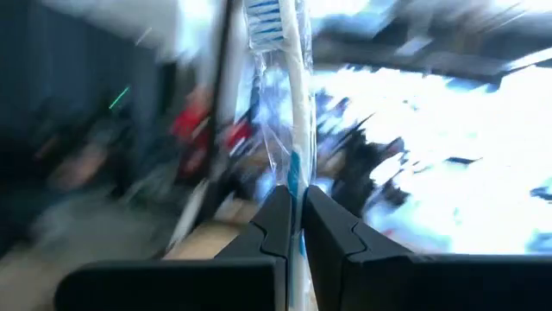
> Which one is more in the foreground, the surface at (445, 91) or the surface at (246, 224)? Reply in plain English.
The surface at (246, 224) is nearer the lens.
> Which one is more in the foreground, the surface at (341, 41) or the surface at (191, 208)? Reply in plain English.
The surface at (191, 208) is nearer the lens.
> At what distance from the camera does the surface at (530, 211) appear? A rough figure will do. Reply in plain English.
It's about 344cm away.
